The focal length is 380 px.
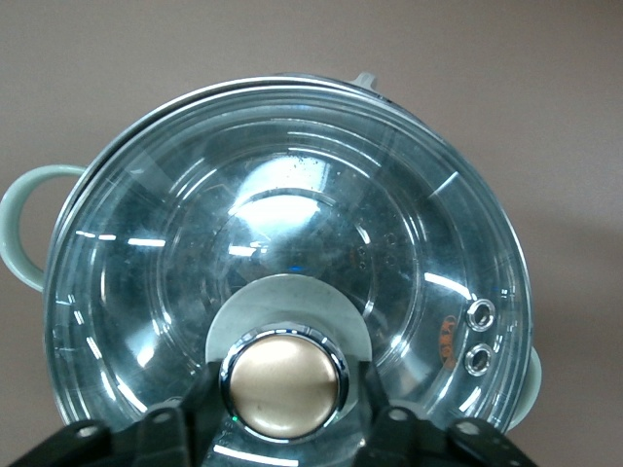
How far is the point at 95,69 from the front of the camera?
300mm

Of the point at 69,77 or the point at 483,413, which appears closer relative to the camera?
the point at 483,413

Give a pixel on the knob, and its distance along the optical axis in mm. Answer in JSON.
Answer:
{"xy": [284, 382], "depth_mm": 134}

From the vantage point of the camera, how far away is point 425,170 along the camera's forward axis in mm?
193

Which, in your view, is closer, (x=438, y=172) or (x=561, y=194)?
(x=438, y=172)

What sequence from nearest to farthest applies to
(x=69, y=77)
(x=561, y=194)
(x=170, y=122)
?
(x=170, y=122) → (x=69, y=77) → (x=561, y=194)

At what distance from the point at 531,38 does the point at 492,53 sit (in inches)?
1.37

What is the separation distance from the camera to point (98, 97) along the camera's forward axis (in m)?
0.303

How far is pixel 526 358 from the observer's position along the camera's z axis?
194 mm

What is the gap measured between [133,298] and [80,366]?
0.043 m

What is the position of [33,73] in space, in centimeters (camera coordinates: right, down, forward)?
(-22.4, -13.1, 29.9)

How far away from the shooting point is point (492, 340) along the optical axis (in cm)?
19.7

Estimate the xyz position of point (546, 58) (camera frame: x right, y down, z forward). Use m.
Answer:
(0.194, -0.150, 0.313)

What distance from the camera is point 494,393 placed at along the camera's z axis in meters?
0.197

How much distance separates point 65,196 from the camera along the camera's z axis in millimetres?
312

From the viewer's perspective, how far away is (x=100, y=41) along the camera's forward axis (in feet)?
0.977

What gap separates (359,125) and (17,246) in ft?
0.633

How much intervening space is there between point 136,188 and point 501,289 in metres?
0.195
